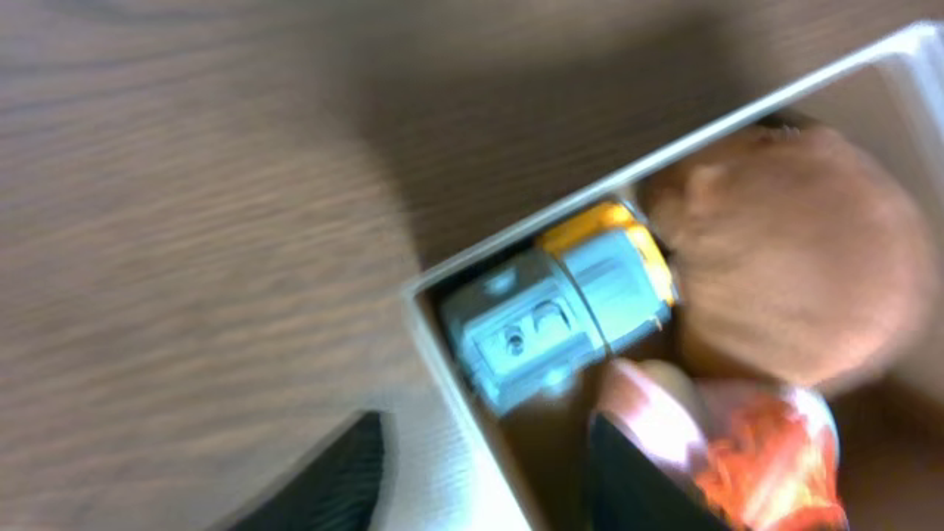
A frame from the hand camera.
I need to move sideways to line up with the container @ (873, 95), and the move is 22 centimetres to the right.
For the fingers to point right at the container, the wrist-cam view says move up.
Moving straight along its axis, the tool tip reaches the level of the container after 20 centimetres.
